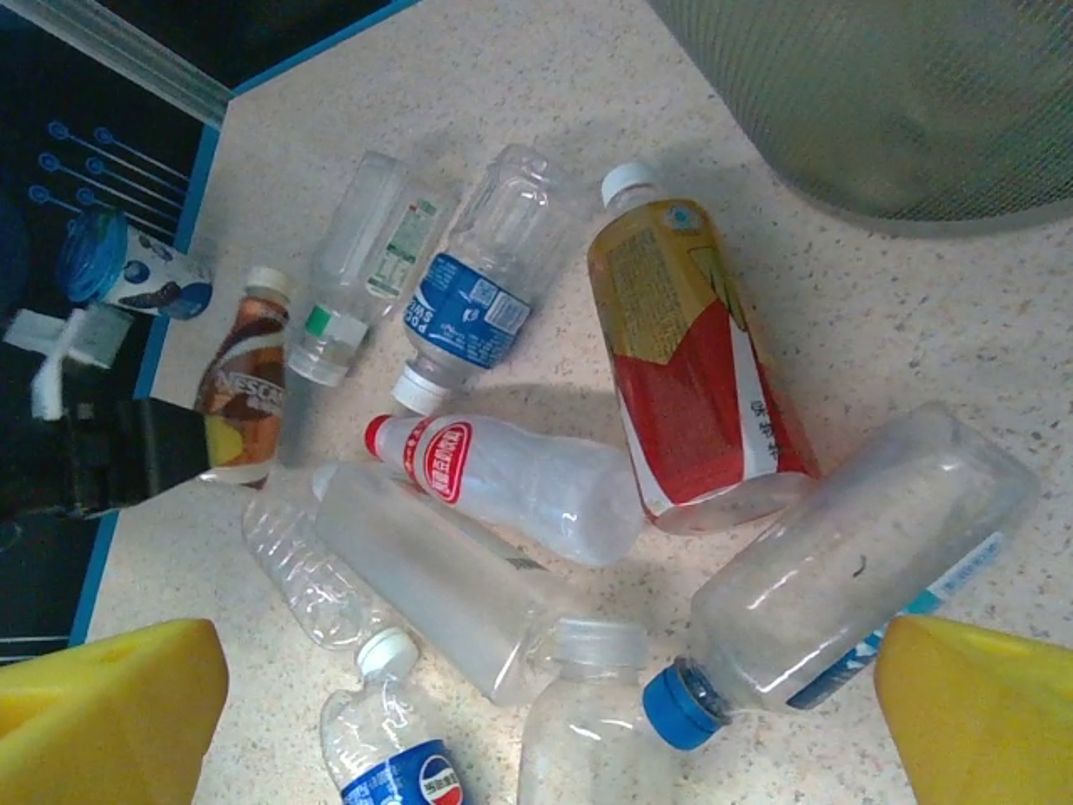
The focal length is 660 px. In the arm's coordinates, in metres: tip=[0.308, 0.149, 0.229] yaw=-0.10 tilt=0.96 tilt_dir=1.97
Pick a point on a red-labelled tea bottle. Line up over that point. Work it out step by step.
Red-labelled tea bottle: pixel (688, 371)
Going straight down, the gripper lands at: (826, 644)
Error right in the picture ≈ -0.033 m
Error up in the picture ≈ 0.102 m
Picture right, in the arm's axes = (cos(yaw), sin(yaw)) = (cos(-0.10), sin(-0.10)) = (0.995, -0.100)
Picture up, in the arm's axes = (-sin(yaw), cos(yaw)) = (0.100, 0.995)
Move = error right × picture right + error up × picture up = -0.033 × (0.995, -0.100) + 0.102 × (0.100, 0.995) = (-0.023, 0.105) m
New position = tip + move = (0.308, 0.149) + (-0.023, 0.105) = (0.285, 0.254) m
Distance to move = √((-0.023)² + 0.105²) = 0.107 m
Lined up before the move (within 0.02 m)? 0.107 ≥ 0.02, so no
